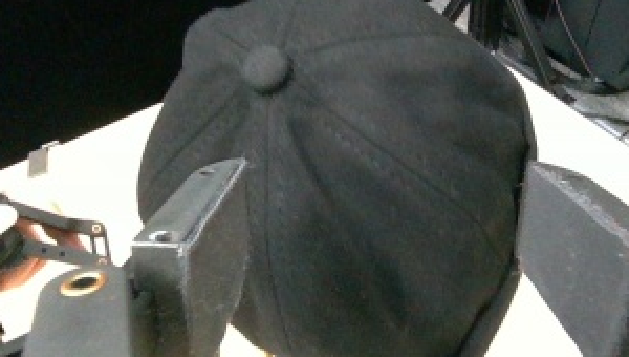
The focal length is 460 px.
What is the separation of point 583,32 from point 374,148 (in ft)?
4.669

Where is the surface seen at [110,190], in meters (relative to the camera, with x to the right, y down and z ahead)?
(-0.212, 0.011, 0.487)

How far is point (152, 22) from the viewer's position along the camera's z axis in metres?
1.014

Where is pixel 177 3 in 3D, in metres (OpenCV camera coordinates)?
(-0.305, -0.391, 1.013)

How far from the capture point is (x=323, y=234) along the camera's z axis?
0.139 m

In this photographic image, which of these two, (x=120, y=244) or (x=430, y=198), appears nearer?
(x=430, y=198)

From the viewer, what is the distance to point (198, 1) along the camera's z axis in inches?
40.63

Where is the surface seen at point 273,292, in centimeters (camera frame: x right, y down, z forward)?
(-1.2, 3.5, 14.5)

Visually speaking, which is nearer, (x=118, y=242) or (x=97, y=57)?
(x=118, y=242)

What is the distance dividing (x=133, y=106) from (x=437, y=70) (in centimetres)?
110.9

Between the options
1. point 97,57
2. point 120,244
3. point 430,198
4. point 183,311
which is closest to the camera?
point 183,311

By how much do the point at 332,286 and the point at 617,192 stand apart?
0.350m

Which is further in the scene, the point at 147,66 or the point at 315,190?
the point at 147,66

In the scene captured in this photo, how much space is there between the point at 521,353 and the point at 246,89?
0.282m

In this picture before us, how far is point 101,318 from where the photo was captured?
60 mm

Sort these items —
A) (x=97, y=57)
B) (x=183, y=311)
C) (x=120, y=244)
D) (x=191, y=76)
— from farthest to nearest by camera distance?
1. (x=97, y=57)
2. (x=120, y=244)
3. (x=191, y=76)
4. (x=183, y=311)

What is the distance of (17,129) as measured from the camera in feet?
3.401

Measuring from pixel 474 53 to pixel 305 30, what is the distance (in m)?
0.061

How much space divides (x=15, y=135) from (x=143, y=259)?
1.171 metres

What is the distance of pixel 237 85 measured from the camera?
0.147 meters

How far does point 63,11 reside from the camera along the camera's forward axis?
91.8cm

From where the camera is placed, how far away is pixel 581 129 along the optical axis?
1.405 ft

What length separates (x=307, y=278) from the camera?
0.142m
